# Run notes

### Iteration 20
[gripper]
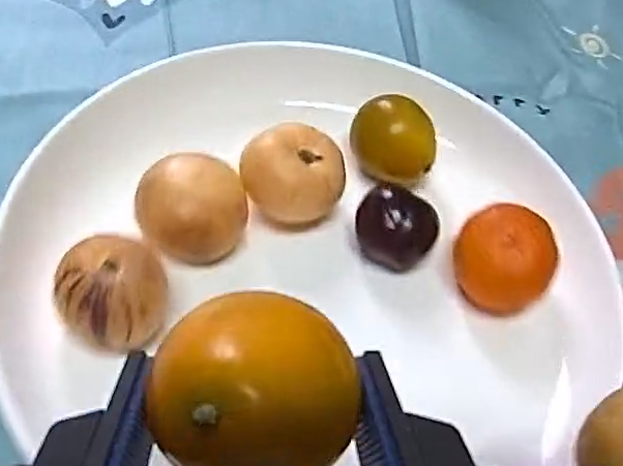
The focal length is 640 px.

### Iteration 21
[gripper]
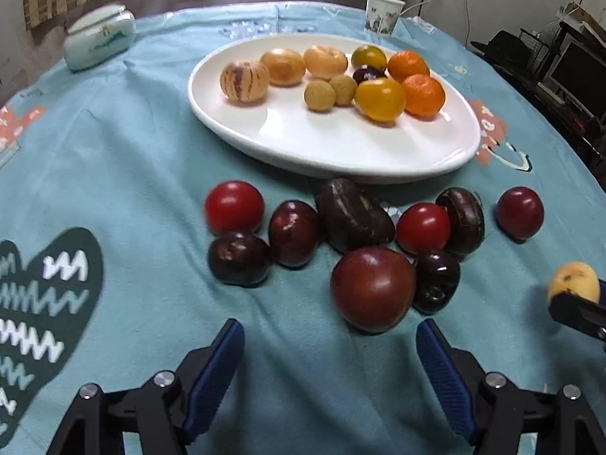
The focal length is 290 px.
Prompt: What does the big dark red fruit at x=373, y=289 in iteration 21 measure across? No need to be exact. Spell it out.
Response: Four centimetres

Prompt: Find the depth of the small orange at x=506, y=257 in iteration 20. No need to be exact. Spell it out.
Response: Twenty-four centimetres

